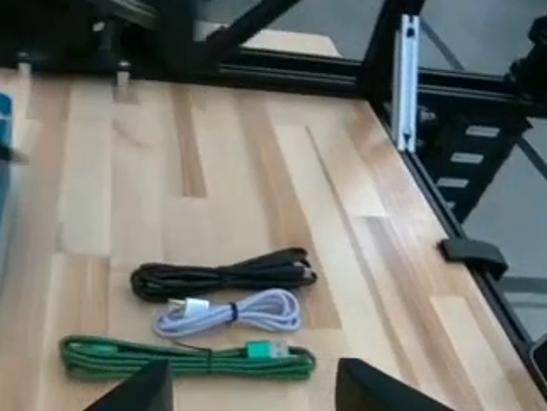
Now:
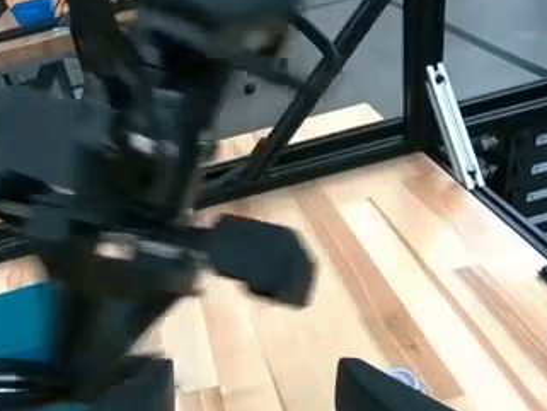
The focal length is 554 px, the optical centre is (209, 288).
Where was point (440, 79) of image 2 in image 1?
[411, 32]
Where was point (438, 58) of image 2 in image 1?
[416, 11]
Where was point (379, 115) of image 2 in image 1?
[337, 52]
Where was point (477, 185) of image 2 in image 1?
[408, 149]
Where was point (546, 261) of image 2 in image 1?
[445, 235]
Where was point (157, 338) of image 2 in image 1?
[56, 196]
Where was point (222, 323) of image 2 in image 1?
[128, 199]
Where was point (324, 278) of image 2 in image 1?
[242, 186]
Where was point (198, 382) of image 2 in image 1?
[87, 246]
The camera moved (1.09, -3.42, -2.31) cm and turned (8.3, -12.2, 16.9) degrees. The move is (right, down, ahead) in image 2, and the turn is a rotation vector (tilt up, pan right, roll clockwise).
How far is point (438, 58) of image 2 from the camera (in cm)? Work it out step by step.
Match in image 1: (416, 11)
Lens distortion: small
Corrected for the turn = (416, 11) rotated by (-8.3, 12.2, -16.9) degrees = (458, 20)
Disparity in y = 20 − 58 = -38 px
Pixels from centre = 20 − 288 = -268 px
Depth = (focal length × move down − pixels from centre × move ahead) ÷ disparity = (554 × (-3.42) − (-268) × (-2.31)) ÷ (-38) = (-1894.68 − 619.08) ÷ (-38) = -2513.76 ÷ (-38) = 66.2 cm
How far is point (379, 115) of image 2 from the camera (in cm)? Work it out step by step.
Match in image 1: (337, 52)
Lens distortion: small
Corrected for the turn = (337, 52) rotated by (-8.3, 12.2, -16.9) degrees = (391, 86)
Disparity in y = 86 − 115 = -29 px
Pixels from centre = 86 − 288 = -202 px
Depth = (focal length × move down − pixels from centre × move ahead) ÷ disparity = (554 × (-3.42) − (-202) × (-2.31)) ÷ (-29) = (-1894.68 − 466.62) ÷ (-29) = -2361.3 ÷ (-29) = 81.4 cm
